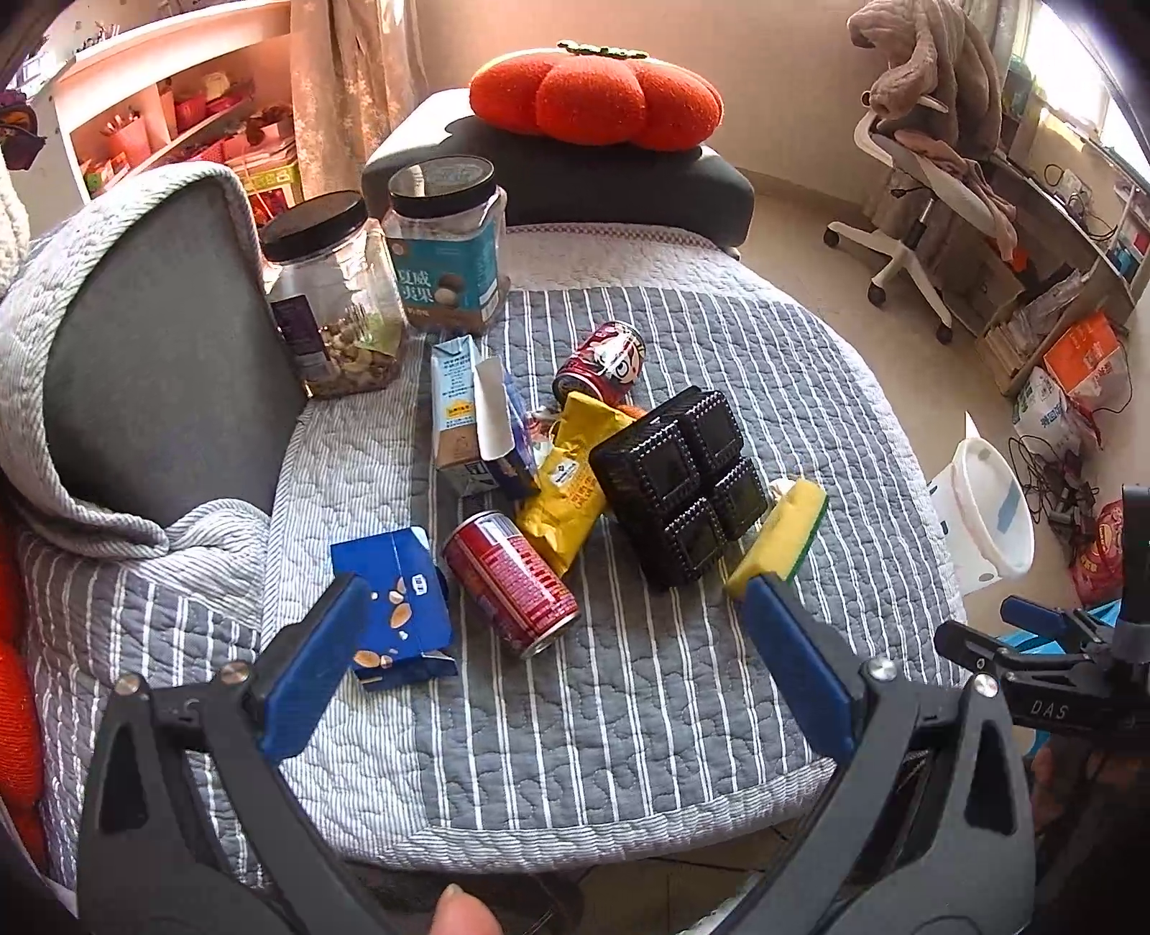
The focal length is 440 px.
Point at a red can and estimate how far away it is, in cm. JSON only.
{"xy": [497, 566], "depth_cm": 25.2}
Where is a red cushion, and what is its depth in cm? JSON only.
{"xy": [624, 96], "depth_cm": 37.9}
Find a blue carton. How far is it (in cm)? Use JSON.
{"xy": [405, 641], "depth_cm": 24.7}
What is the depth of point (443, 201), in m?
0.297
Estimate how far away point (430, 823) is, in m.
0.198
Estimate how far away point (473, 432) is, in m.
0.298
